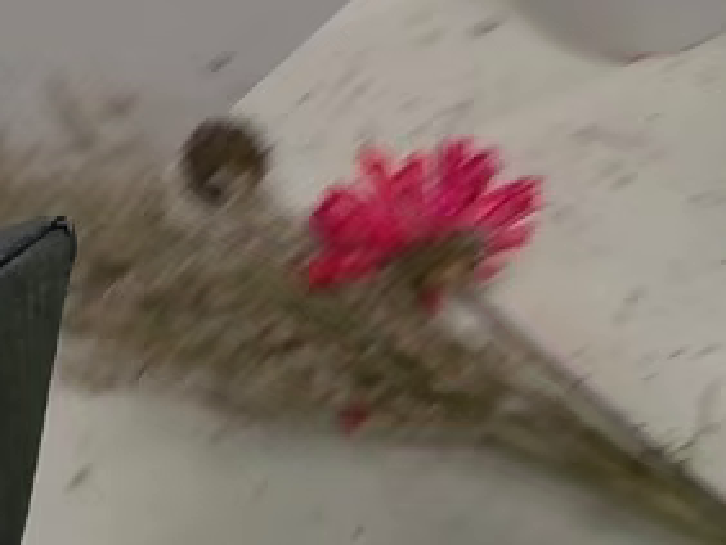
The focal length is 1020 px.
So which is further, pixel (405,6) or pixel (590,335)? Pixel (405,6).
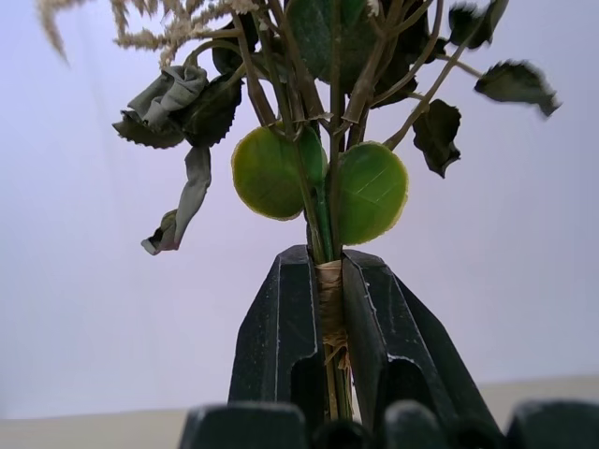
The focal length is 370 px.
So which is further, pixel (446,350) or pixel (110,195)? Pixel (110,195).
